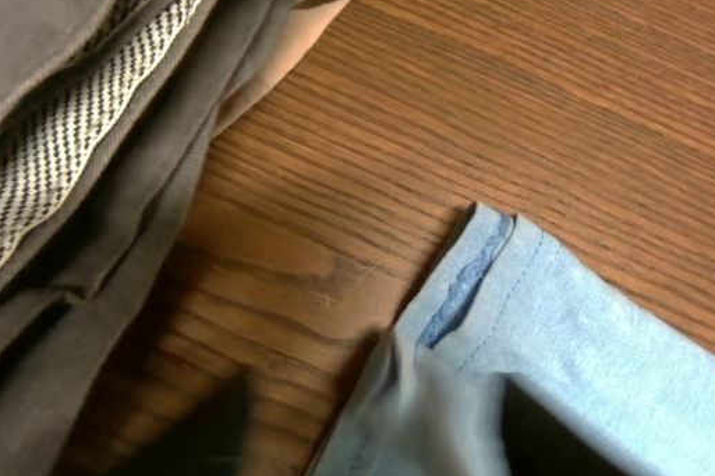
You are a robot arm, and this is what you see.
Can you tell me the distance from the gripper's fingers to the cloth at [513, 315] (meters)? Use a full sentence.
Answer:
Measured from the fingertips, the cloth at [513, 315] is 0.063 m away.
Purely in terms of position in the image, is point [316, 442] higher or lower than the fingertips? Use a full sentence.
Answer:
In the image, point [316, 442] appears lower than the fingertips.
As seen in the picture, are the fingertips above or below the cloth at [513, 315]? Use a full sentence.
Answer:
The fingertips appear below the cloth at [513, 315] in the picture.
